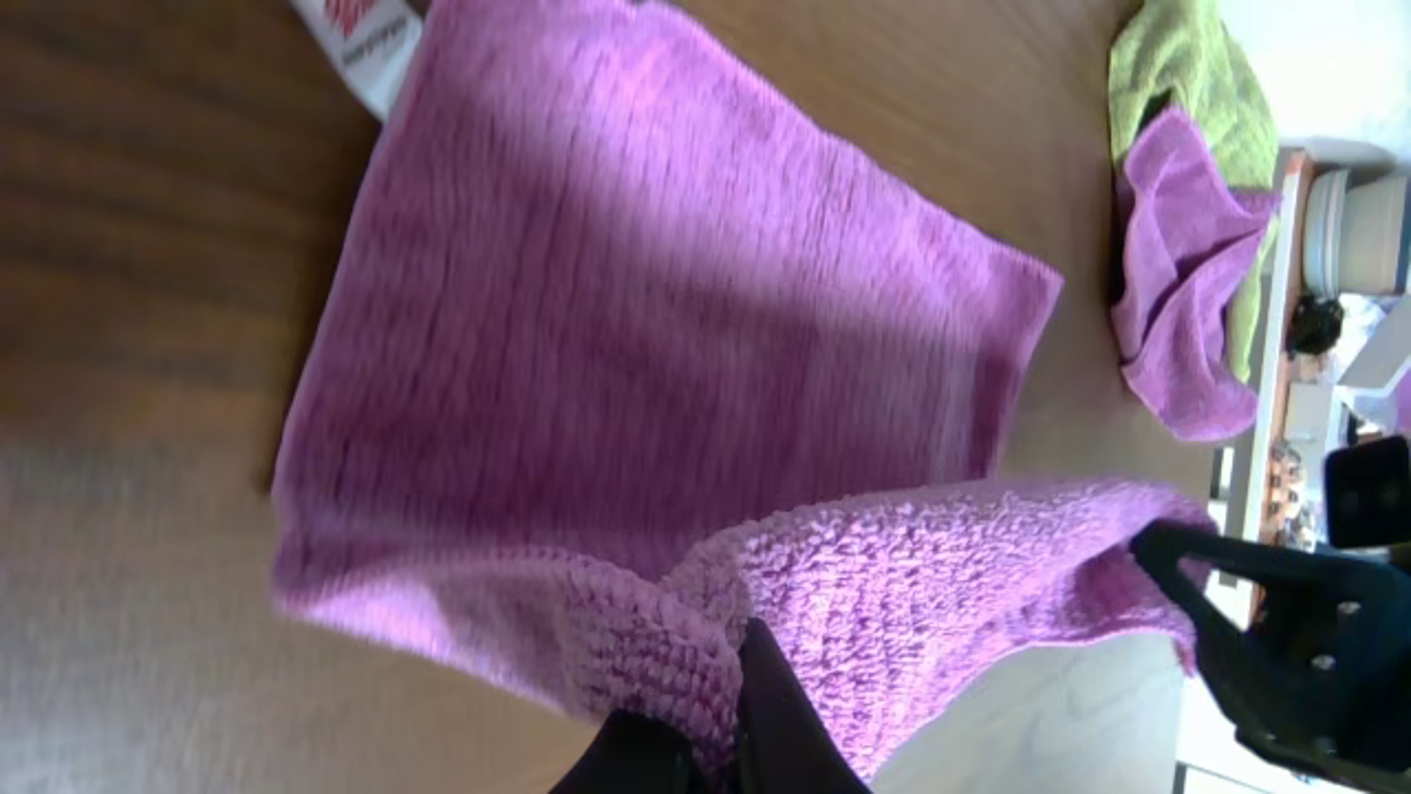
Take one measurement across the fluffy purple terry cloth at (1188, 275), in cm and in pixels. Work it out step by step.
Physical size ≈ 20.7 cm
Edge pixels: (1173, 432), (1203, 138)
Size in pixels = sqrt((1203 - 1173)^2 + (432 - 138)^2) = 296 px
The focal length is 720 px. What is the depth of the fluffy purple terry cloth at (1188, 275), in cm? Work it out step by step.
Distance = focal length * physical size / size in pixels = 720 * 20.7 / 296 = 50.4 cm
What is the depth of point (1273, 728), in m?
0.234
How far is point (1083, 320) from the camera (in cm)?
44.1
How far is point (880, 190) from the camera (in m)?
0.267
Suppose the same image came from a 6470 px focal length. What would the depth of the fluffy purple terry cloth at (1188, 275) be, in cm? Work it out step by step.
Distance = focal length * physical size / size in pixels = 6470 * 20.7 / 296 = 452.5 cm
